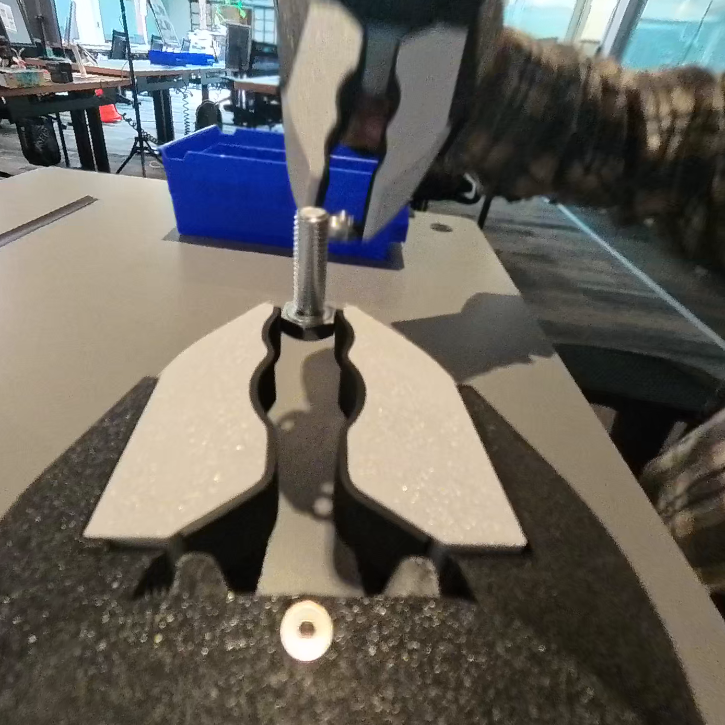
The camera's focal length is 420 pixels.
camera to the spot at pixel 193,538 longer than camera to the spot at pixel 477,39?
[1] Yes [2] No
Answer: 2
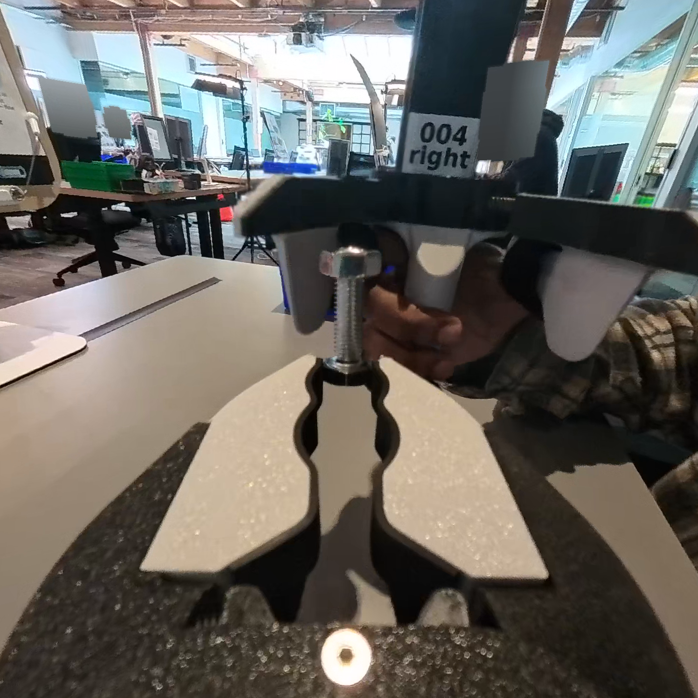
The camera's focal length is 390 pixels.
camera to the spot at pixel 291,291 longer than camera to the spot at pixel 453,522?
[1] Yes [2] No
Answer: 1
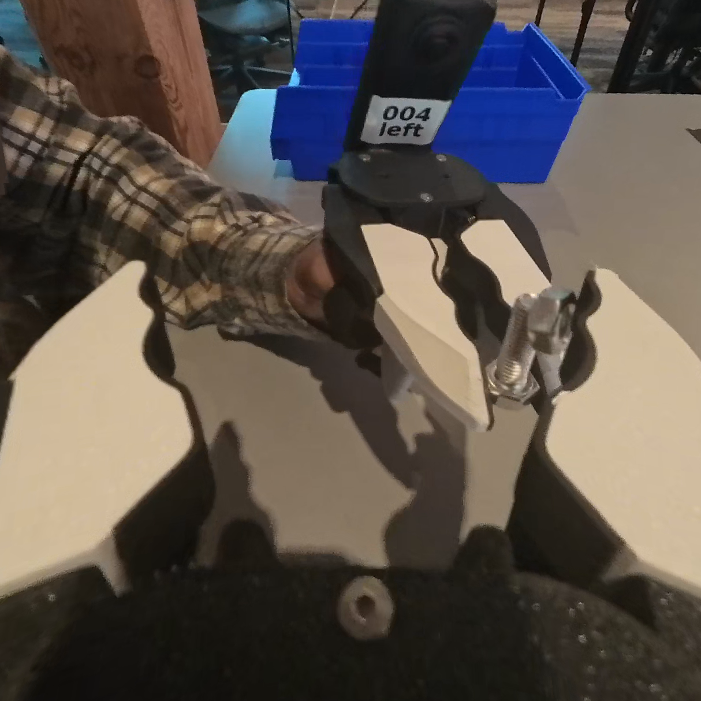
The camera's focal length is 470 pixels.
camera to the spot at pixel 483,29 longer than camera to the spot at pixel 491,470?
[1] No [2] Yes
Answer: 1
